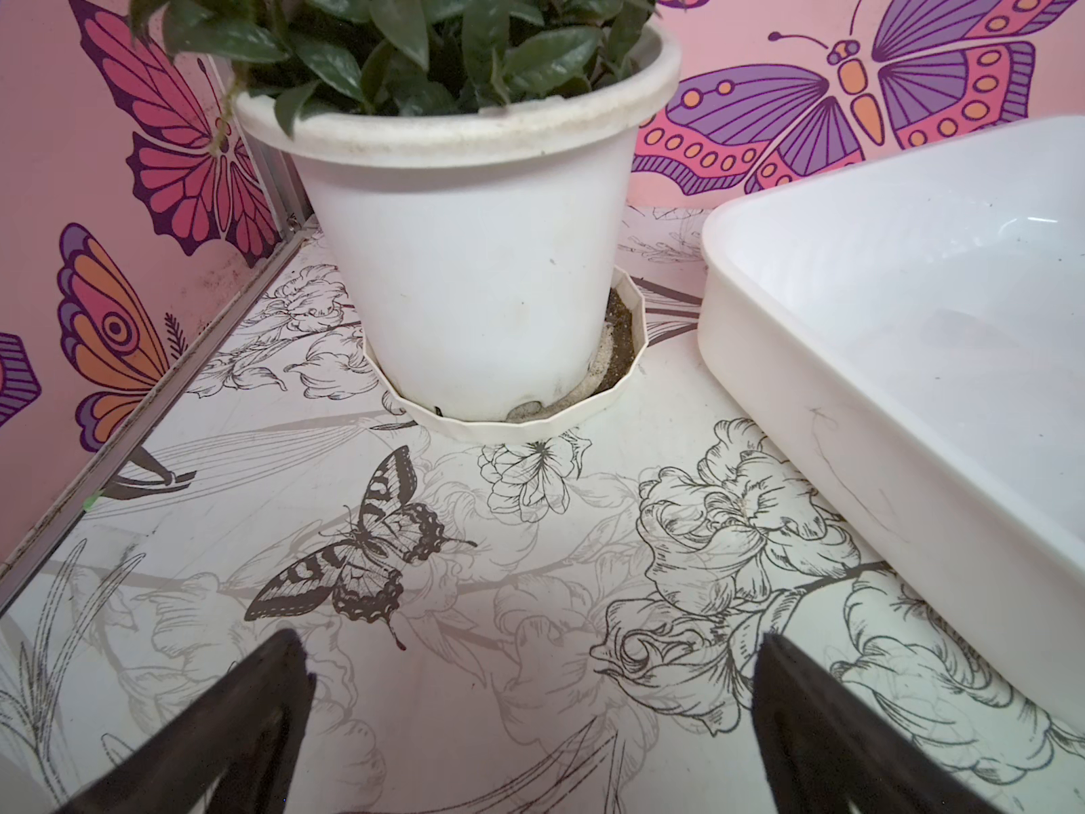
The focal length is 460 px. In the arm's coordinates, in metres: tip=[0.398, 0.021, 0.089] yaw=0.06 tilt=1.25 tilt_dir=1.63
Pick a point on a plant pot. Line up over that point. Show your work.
Plant pot: at (466, 245)
Spot straight below the gripper: (534, 739)
Offset right in the picture ≈ -0.020 m
Offset up in the picture ≈ 0.109 m
Picture right, in the arm's axes = (cos(yaw), sin(yaw)) = (cos(0.06), sin(0.06)) = (0.998, 0.060)
Picture up, in the arm's axes = (-sin(yaw), cos(yaw)) = (-0.060, 0.998)
Move = offset right · picture right + offset up · picture up = -0.020 · (0.998, 0.060) + 0.109 · (-0.060, 0.998) = (-0.027, 0.108) m
New position = tip + move = (0.398, 0.021) + (-0.027, 0.108) = (0.371, 0.129) m
Distance to move = √((-0.027)² + 0.108²) = 0.111 m
Lined up to begin with (within 0.02 m)? 0.111 ≥ 0.02, so no
